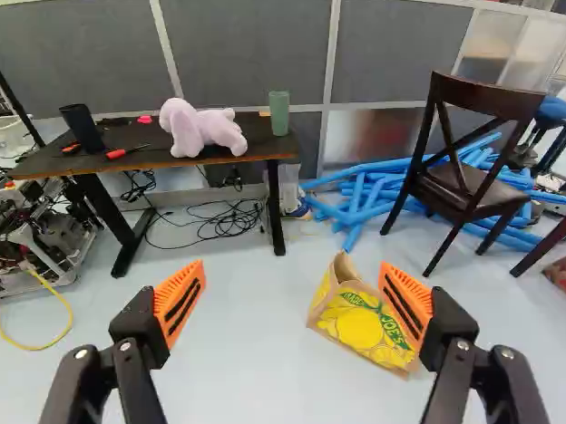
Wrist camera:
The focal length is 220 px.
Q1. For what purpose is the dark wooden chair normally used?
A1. Sitting on

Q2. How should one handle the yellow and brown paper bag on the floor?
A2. Grip it gently so that the paper does not tear.

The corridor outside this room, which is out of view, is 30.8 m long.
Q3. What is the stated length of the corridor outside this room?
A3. 30.8 m

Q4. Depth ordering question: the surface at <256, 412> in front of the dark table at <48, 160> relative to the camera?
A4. Yes

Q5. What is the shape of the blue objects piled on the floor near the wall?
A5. Long, thin cylinders

